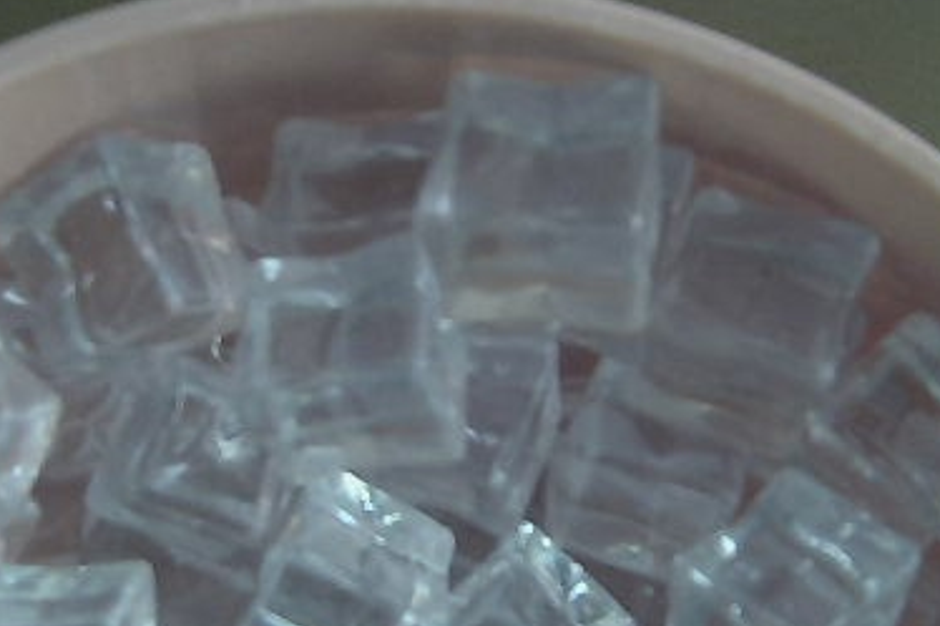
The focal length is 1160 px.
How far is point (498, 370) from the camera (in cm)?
14.6
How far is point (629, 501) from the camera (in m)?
0.153
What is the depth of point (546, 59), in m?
0.124
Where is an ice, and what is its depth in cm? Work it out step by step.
Position in the image: (539, 202)
Opposite edges: (421, 200), (660, 204)
Size in the image = sqrt((660 - 421)^2 + (204 - 200)^2) = 239 px
True size: about 2.7 cm
Depth = focal length * true size / size in the image = 1160 * 2.7 / 239 = 13.1 cm
